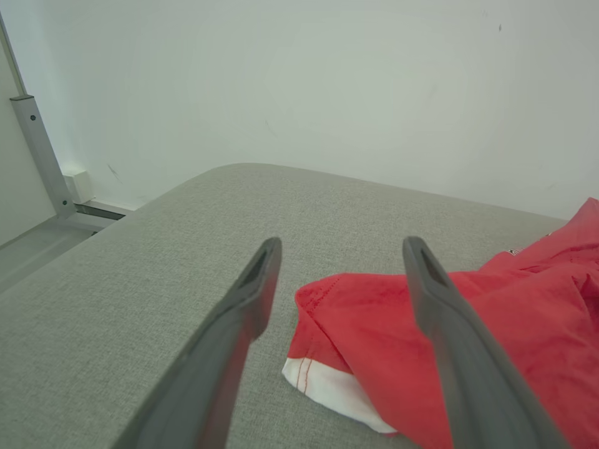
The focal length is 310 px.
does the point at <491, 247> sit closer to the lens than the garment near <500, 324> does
No.

